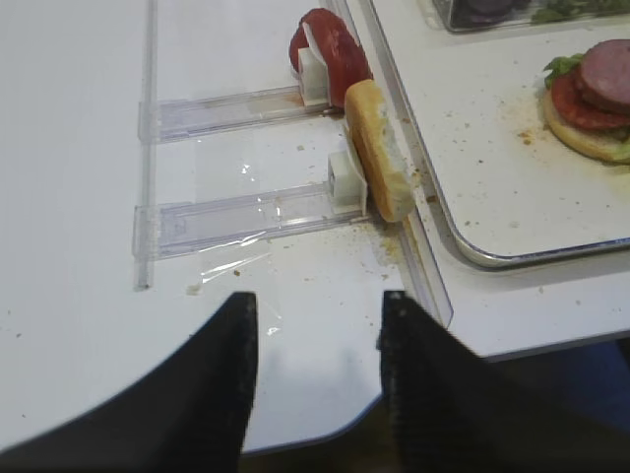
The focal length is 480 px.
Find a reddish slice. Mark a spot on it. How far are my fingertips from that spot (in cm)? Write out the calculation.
Where the fingertips would meet: at (320, 325), depth ≈ 12.1 cm
Reddish slice: at (578, 112), depth ≈ 33.2 cm
Ahead = object depth − fingertip depth = 33.2 − 12.1 = 21.1 cm
Right of the fingertips ≈ 17.8 cm
Down from the fingertips ≈ -9.7 cm
Total distance = √(ahead² + right² + down²) = √(21.1² + 17.8² + (-9.7)²) = 29.3 cm
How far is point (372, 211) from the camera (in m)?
0.32
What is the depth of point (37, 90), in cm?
40.9
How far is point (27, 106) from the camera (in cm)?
39.8
